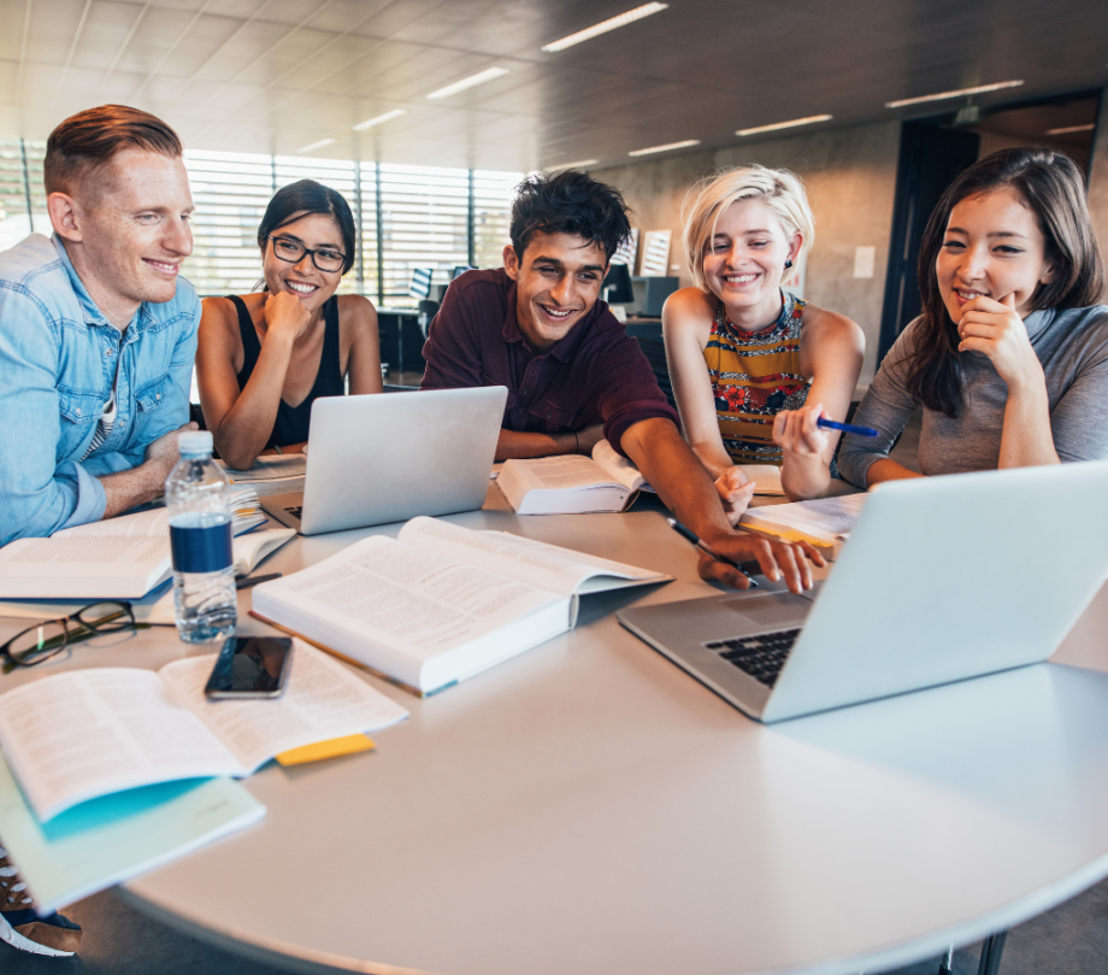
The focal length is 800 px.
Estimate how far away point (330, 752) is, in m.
0.675
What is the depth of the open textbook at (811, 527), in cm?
133.9
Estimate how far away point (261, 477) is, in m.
1.632
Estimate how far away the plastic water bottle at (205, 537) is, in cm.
88.8
